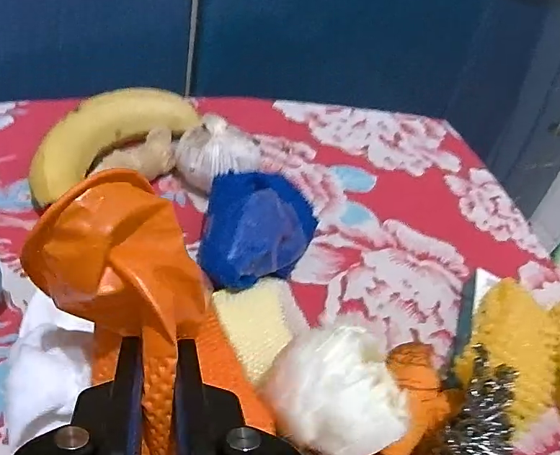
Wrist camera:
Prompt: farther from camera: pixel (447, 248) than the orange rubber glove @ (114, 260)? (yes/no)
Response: yes

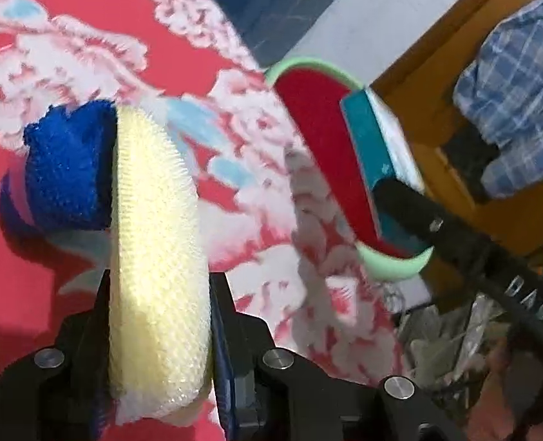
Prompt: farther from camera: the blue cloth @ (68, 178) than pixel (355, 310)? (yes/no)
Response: no

